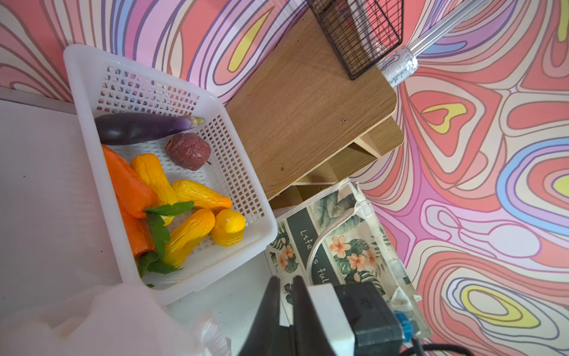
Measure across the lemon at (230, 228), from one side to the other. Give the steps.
Physical size: about 5.5 cm
Edge pixels: (215, 224), (243, 233)
Apparent size = sqrt((243 - 215)^2 + (233 - 224)^2) = 29 px
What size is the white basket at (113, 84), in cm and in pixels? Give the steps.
Physical size: about 35.8 cm
Edge pixels: (146, 67), (208, 284)
Apparent size = sqrt((208 - 146)^2 + (284 - 67)^2) = 226 px
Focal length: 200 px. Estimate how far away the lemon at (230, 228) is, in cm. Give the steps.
Distance = focal length * physical size / apparent size = 200 * 5.5 / 29 = 37.9 cm
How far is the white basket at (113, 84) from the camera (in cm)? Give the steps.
Distance = focal length * physical size / apparent size = 200 * 35.8 / 226 = 31.7 cm
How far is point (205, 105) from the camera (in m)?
0.470
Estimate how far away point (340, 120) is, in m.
0.359
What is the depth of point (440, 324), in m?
0.605
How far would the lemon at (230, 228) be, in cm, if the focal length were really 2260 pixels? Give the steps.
Distance = focal length * physical size / apparent size = 2260 * 5.5 / 29 = 428.6 cm
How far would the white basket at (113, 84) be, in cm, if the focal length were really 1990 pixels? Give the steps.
Distance = focal length * physical size / apparent size = 1990 * 35.8 / 226 = 315.2 cm
